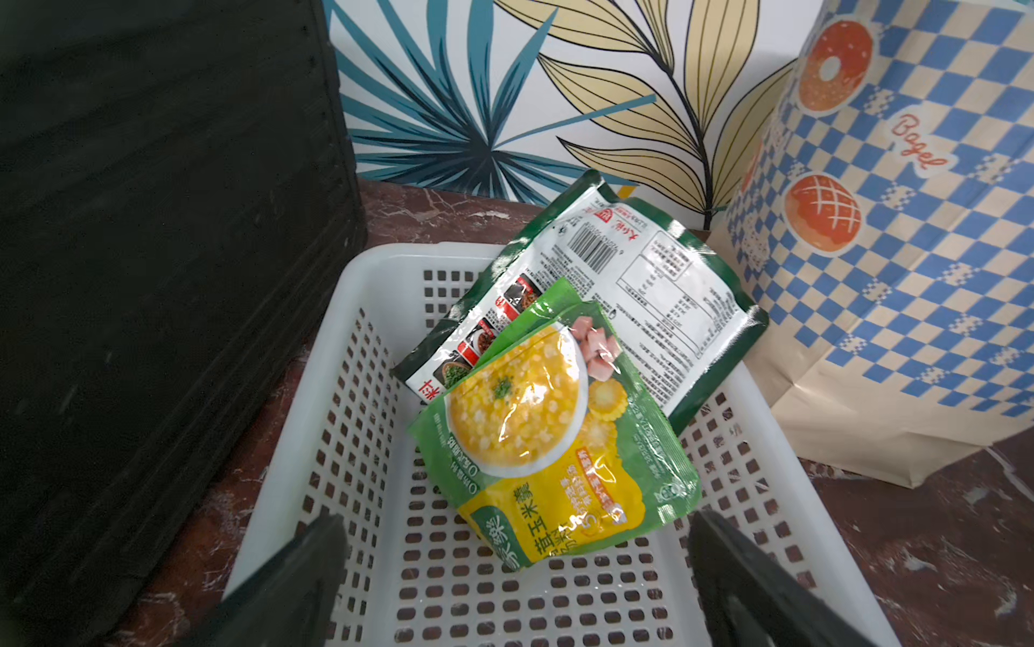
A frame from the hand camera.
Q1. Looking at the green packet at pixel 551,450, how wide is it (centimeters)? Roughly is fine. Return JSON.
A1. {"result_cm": 14}

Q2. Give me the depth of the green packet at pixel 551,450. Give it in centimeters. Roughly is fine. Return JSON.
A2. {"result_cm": 22}

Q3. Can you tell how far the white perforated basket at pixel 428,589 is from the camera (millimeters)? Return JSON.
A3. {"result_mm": 225}

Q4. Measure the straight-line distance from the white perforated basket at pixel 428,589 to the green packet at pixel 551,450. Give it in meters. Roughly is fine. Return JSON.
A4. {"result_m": 0.11}

